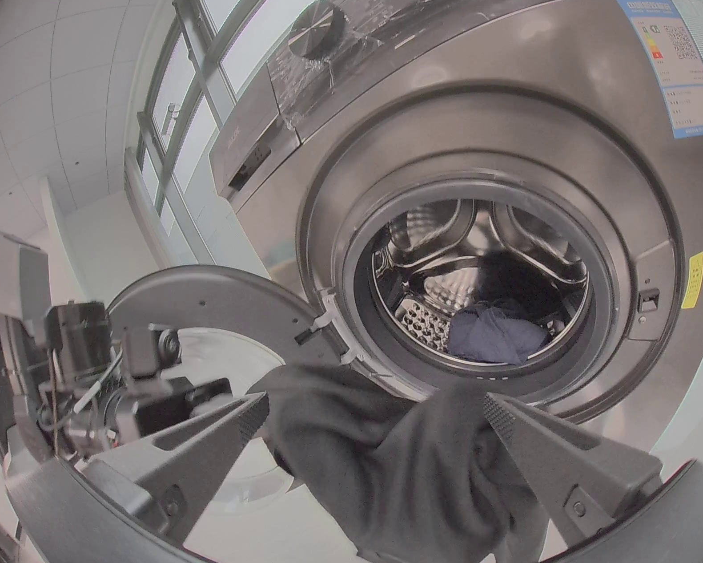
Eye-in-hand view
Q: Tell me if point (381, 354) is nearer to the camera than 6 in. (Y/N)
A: N.
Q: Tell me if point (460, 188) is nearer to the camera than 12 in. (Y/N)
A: Y.
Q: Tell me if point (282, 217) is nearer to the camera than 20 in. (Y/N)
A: Y.
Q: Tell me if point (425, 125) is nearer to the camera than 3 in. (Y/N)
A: N.
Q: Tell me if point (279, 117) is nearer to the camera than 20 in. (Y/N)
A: Y.
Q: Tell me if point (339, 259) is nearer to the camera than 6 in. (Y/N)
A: N.
